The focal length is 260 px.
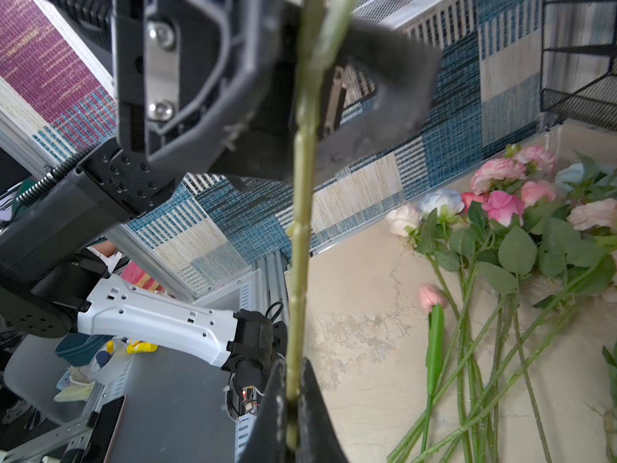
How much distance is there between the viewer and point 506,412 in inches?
12.94

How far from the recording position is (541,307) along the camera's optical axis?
1.245 ft

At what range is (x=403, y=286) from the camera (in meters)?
0.498

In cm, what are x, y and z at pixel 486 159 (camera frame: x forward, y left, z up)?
(69.9, -45.4, 17.5)

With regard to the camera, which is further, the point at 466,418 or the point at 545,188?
the point at 545,188

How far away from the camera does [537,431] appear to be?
0.308m

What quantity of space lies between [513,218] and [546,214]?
5.1 centimetres

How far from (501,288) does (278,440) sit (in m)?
0.426

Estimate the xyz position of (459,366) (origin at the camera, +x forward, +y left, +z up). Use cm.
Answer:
(36.6, -20.1, -17.0)

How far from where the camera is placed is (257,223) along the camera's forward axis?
2.210ft

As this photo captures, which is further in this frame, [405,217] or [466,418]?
[405,217]

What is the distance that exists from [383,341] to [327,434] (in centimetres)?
41.9

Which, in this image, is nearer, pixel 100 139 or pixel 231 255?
pixel 100 139

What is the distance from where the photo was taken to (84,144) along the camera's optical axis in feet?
1.604

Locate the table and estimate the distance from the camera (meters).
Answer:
[367, 340], 0.457 meters

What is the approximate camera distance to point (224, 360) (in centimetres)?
36.8

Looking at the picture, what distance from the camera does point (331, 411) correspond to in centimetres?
40.5

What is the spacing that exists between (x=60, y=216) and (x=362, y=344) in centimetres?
43.6
